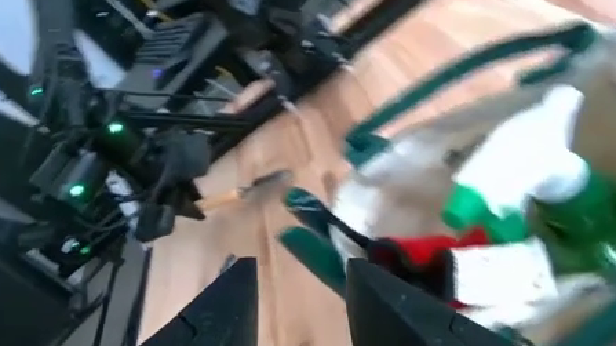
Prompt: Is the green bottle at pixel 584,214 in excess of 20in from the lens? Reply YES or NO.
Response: NO

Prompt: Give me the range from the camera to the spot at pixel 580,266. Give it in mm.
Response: That's 240mm.

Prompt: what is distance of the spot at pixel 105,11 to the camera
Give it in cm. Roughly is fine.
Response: 317cm from the camera.

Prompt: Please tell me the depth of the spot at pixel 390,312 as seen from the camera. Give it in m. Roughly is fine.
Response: Somewhere near 0.08m.

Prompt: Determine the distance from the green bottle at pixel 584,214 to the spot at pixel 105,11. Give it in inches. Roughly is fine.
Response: roughly 140in

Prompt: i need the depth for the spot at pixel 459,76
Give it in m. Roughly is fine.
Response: Around 0.28m.

